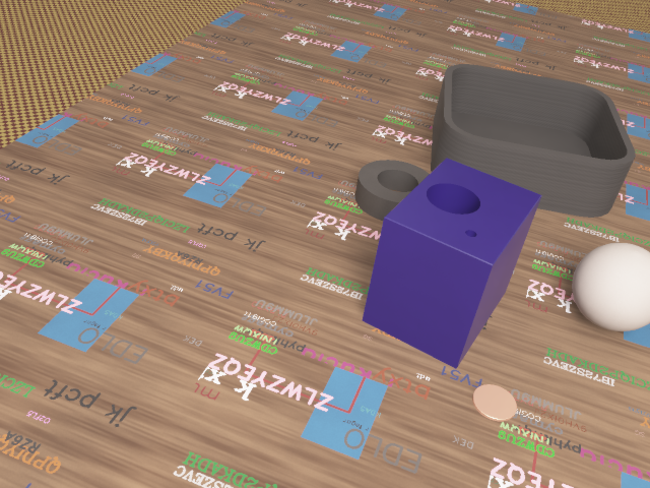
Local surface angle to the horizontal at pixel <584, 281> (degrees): 78 degrees
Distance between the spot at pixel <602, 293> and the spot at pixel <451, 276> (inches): 4.4 inches
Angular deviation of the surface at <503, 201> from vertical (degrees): 90 degrees
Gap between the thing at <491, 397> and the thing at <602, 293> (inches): 3.3 inches
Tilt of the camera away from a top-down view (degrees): 53 degrees
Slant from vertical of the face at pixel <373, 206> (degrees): 0 degrees
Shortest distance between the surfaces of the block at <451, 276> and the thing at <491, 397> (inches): 0.7 inches
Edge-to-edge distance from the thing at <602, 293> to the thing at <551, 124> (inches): 3.8 inches
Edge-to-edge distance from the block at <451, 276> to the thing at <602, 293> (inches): 1.5 inches
